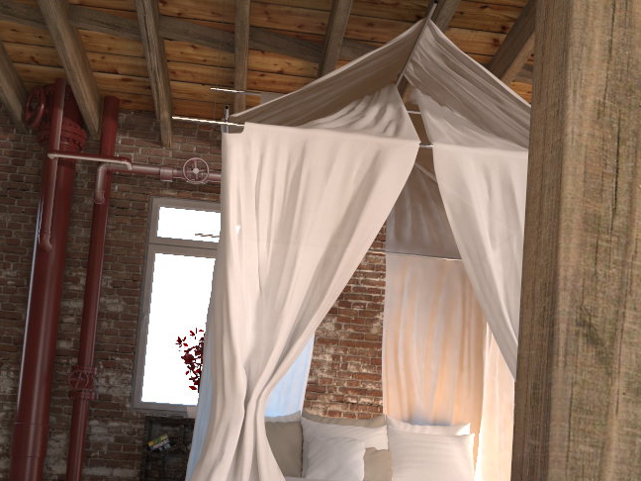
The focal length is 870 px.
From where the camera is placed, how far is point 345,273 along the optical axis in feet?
12.6

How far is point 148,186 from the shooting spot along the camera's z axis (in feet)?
24.3

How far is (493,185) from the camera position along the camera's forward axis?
13.1 ft

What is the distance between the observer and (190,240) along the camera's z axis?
7.42m

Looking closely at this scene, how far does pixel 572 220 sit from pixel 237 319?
1853 millimetres

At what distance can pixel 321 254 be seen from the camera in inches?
152

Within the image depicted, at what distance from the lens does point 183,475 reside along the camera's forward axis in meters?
6.91

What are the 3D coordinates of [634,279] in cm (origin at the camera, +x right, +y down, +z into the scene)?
(78, 10, 215)

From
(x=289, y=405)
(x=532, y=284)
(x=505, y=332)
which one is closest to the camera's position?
(x=532, y=284)

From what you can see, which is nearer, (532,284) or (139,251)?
(532,284)

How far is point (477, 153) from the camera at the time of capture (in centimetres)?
398

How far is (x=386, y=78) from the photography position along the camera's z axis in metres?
4.60

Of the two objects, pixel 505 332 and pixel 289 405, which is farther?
pixel 289 405

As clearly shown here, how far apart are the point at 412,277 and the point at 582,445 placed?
4.11m

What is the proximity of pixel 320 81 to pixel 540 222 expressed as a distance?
1.91 metres

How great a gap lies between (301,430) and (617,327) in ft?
12.6

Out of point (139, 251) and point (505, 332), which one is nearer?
point (505, 332)

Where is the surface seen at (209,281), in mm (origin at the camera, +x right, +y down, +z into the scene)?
(-935, 349, 7378)

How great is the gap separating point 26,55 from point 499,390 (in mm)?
4228

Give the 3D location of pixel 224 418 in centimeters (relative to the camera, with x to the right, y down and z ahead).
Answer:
(-41, 75, 363)

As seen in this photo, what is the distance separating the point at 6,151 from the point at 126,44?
1.64 metres

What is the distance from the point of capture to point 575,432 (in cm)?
205

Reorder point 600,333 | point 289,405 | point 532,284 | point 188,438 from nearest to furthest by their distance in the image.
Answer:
point 600,333 → point 532,284 → point 289,405 → point 188,438
